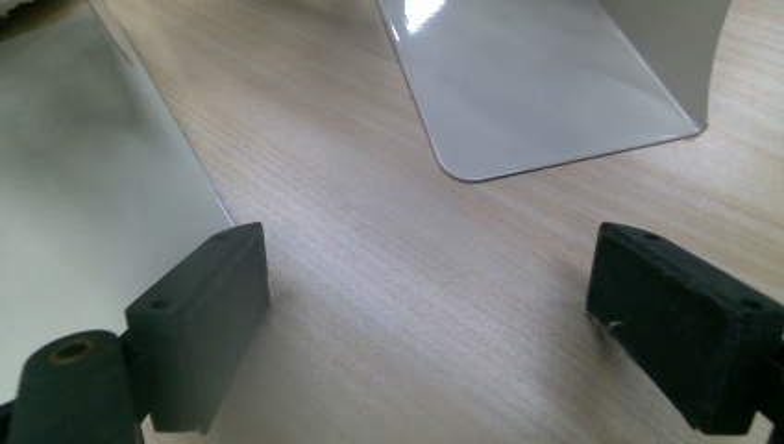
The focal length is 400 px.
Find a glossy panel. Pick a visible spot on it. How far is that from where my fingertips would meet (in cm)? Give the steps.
Where the fingertips would meet: pixel (423, 245), depth ≈ 11.2 cm
Glossy panel: pixel (539, 84), depth ≈ 13.8 cm
Ahead = object depth - fingertip depth = 13.8 - 11.2 = 2.6 cm
Right of the fingertips ≈ 4.2 cm
Down from the fingertips ≈ -5.4 cm
Total distance = √(ahead² + right² + down²) = √(2.6² + 4.2² + (-5.4)²) = 7.3 cm
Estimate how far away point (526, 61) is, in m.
0.14
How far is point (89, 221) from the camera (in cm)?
11.4
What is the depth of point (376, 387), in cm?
9.2
